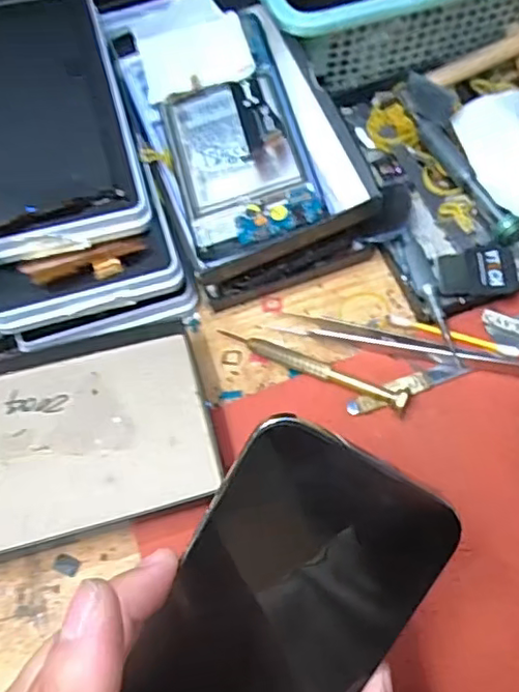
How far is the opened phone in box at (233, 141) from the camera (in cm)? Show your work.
Edges: (244, 14), (320, 222)
True size across the view ≈ 11.9 cm
Apparent size = √((320 - 244)² + (222 - 14)²) = 221 px
Focal length ≈ 630 px
Distance from the camera = focal length · true size / apparent size = 630 · 11.9 / 221 = 33.9 cm
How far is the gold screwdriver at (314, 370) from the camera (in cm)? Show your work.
Edges: (219, 331), (408, 402)
True size across the view ≈ 10.7 cm
Apparent size = √((408 - 219)² + (402 - 331)²) = 202 px
Distance from the camera = focal length · true size / apparent size = 630 · 10.7 / 202 = 33.4 cm
